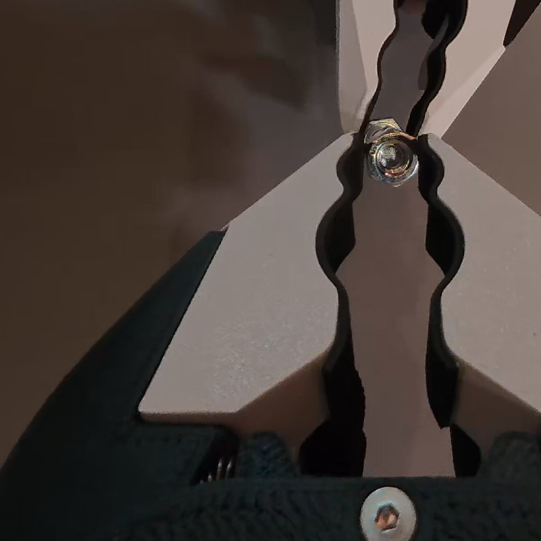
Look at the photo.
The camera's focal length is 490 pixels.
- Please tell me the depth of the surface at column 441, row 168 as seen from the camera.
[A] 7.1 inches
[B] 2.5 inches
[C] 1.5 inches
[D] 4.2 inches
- [D]
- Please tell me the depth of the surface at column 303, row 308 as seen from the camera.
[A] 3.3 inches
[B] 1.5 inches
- [A]
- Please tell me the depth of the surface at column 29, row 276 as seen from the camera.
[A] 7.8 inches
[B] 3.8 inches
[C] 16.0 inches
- [A]
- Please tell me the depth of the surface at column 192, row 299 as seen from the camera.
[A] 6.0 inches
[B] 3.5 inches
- [B]
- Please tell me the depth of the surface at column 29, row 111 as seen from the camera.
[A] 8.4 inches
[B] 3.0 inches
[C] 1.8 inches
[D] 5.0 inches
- [A]
